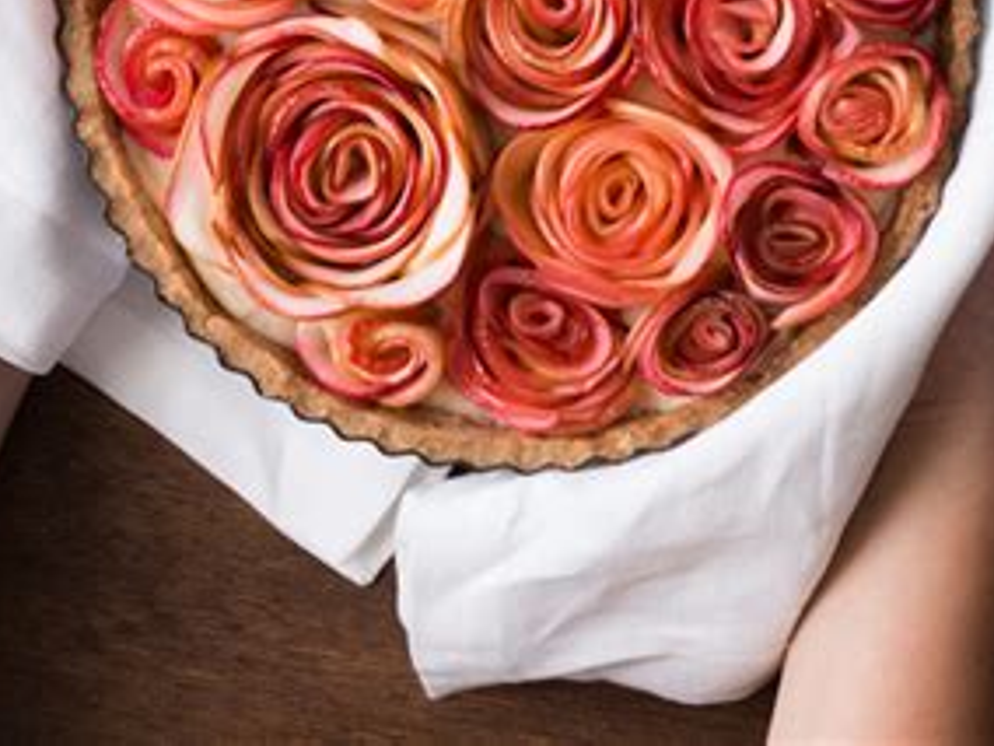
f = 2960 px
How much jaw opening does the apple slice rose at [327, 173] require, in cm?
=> 7.8 centimeters
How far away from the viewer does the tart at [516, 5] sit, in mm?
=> 777 millimeters
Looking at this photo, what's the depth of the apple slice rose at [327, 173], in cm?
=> 77.5 centimeters
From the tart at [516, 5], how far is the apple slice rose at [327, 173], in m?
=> 0.066 meters
